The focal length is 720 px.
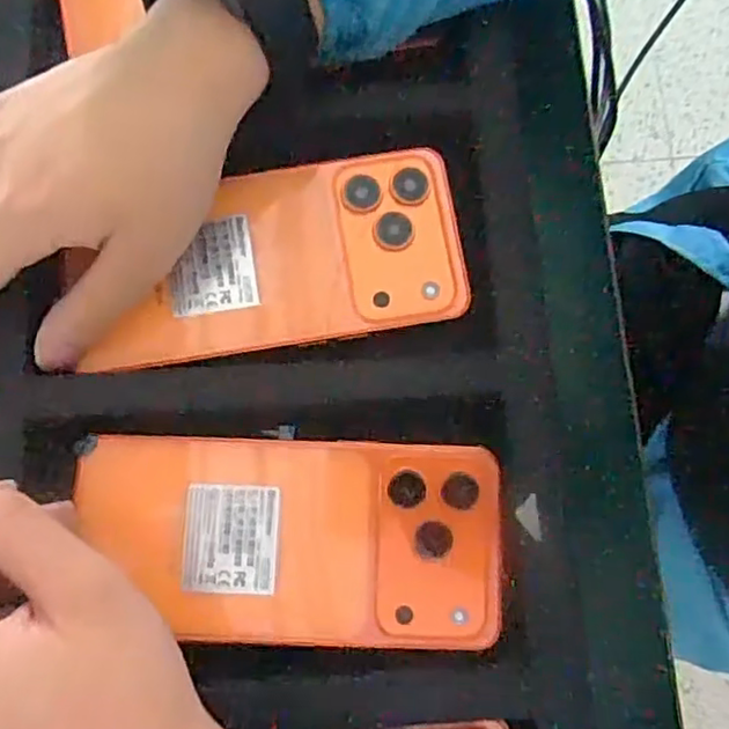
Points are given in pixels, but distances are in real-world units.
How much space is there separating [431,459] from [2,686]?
0.524ft

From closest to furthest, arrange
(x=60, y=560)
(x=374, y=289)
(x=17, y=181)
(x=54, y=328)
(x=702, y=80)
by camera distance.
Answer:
1. (x=60, y=560)
2. (x=17, y=181)
3. (x=54, y=328)
4. (x=374, y=289)
5. (x=702, y=80)

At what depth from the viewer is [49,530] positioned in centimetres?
21.8

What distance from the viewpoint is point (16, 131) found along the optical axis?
247 mm

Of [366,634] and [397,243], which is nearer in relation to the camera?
[366,634]

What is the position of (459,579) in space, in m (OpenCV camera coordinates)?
(0.036, 0.082, 0.276)

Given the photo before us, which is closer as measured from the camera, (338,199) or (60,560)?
(60,560)

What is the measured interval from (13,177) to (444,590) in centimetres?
21.2

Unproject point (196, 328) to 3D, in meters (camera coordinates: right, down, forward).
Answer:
(-0.068, -0.015, 0.292)

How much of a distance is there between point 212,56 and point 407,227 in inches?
3.90

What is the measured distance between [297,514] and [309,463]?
2.0 centimetres

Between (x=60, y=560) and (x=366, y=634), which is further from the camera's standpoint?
(x=366, y=634)

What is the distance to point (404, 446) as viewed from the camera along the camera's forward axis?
0.284 meters

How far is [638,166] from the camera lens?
3.684ft

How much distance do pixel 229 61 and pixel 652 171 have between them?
101.4 cm

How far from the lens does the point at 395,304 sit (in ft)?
0.970

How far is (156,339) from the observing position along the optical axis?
29.0 cm

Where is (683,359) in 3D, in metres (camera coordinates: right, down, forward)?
(0.211, -0.003, 0.480)

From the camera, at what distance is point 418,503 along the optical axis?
279 millimetres

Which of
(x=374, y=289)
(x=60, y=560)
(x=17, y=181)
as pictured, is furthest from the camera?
(x=374, y=289)

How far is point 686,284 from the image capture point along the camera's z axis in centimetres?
47.5

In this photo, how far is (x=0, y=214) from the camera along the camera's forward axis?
24.2cm

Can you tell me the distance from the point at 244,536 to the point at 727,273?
1.173 ft
